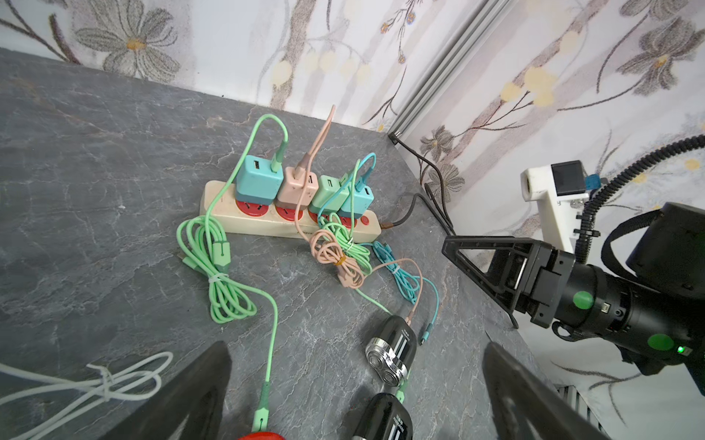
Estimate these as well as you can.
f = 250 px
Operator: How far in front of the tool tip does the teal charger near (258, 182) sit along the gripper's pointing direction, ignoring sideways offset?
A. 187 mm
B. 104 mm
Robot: A
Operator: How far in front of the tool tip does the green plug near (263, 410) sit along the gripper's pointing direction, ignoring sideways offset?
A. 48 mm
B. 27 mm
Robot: A
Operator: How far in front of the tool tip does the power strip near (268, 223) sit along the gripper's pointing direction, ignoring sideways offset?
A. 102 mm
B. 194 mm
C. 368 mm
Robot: B
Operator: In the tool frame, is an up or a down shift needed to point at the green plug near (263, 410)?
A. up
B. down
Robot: B
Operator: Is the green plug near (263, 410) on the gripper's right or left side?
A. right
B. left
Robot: B
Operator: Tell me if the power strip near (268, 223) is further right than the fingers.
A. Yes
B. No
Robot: B
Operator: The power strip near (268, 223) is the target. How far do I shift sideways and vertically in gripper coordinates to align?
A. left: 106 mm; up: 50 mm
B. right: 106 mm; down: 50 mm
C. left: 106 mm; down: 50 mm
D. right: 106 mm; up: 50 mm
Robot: C
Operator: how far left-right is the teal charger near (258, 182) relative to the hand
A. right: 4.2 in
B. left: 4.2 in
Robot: B
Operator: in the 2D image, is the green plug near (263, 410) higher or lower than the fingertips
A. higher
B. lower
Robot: B
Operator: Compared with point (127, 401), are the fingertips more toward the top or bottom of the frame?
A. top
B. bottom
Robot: A
